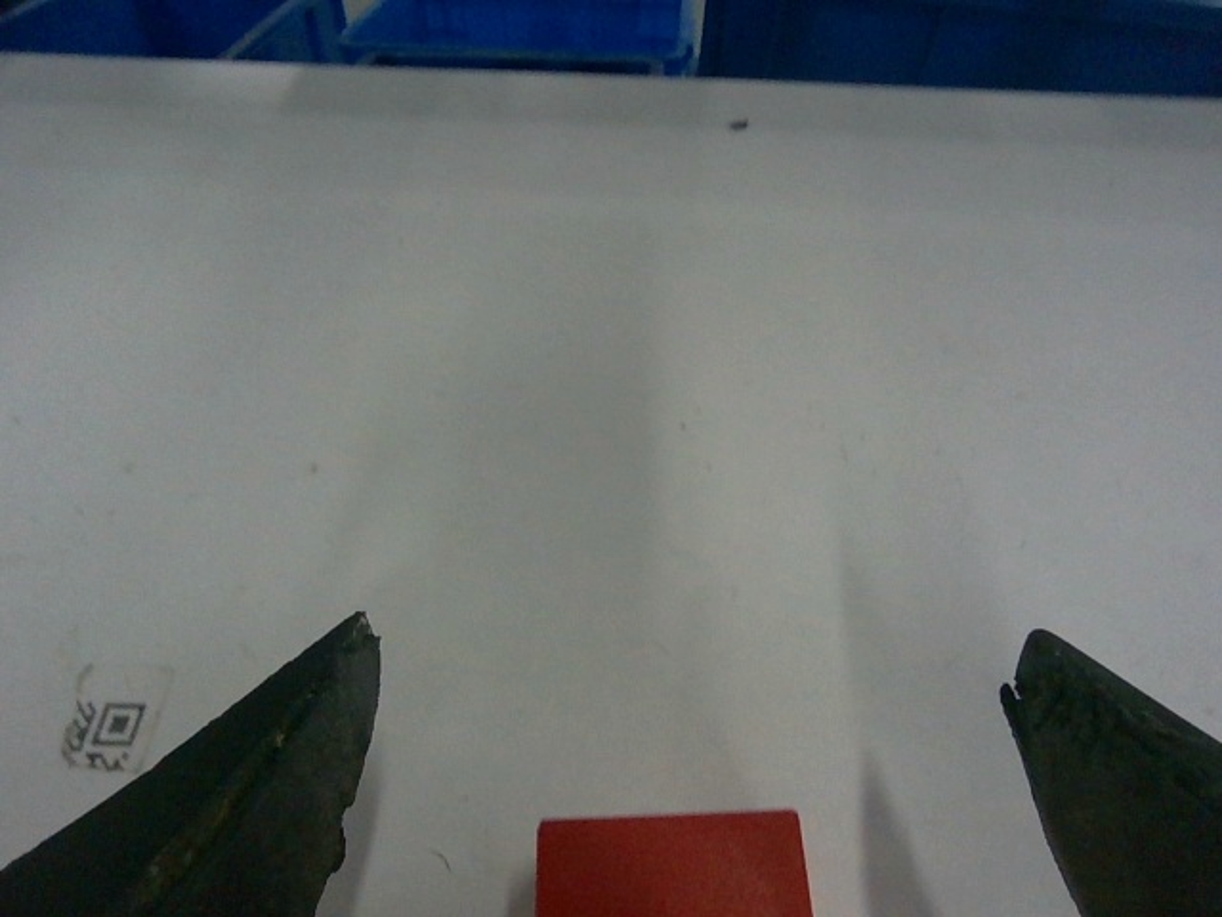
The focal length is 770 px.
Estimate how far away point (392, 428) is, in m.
0.184
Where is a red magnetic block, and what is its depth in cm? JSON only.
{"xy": [736, 864], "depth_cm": 9.6}
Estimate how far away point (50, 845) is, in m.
0.064
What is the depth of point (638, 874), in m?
0.095
